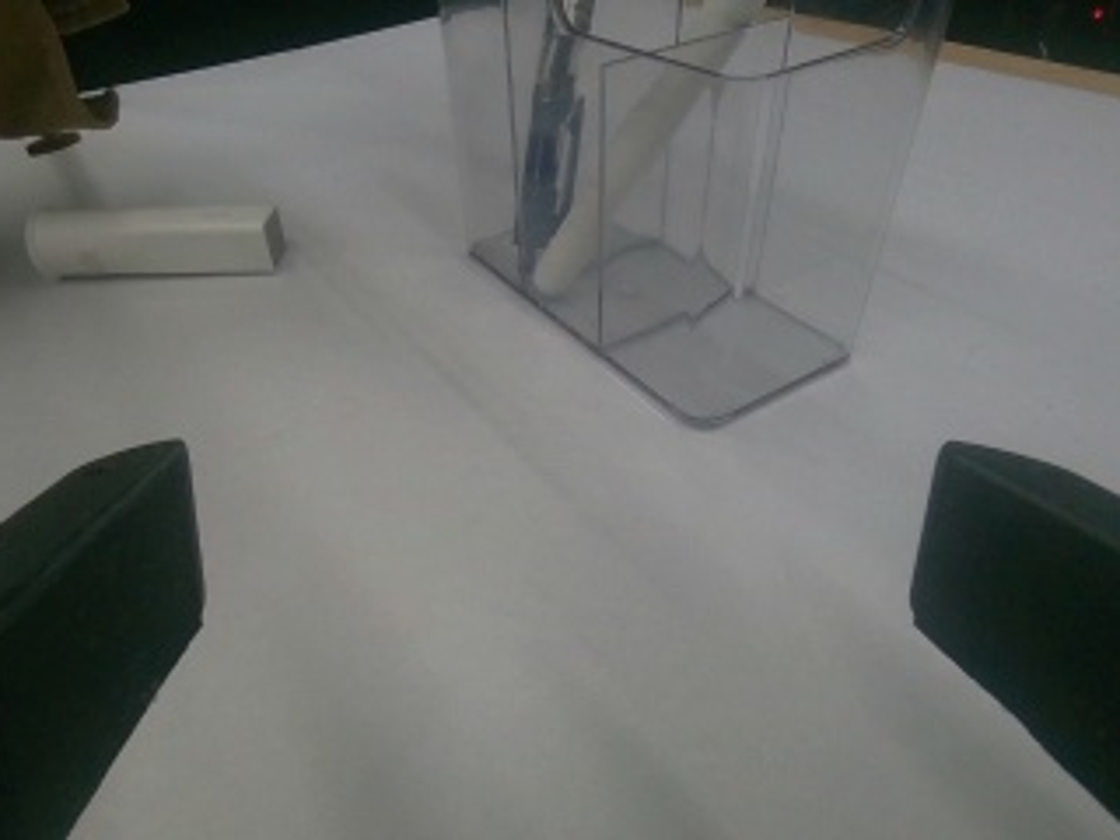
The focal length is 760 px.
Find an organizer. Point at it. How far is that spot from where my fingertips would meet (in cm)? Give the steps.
Where the fingertips would meet: pixel (532, 464), depth: about 11.2 cm
Organizer: pixel (687, 131), depth: about 15.3 cm
Forward = object depth - fingertip depth = 15.3 - 11.2 = 4.1 cm
Right of the fingertips: about 3.5 cm
Down from the fingertips: about -6.5 cm
Distance = sqrt(forward^2 + right^2 + down^2) = sqrt(4.1^2 + 3.5^2 + (-6.5)^2) = 8.4 cm
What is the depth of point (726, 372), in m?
0.187
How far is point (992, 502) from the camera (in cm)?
7.7
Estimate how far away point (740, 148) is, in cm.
14.9
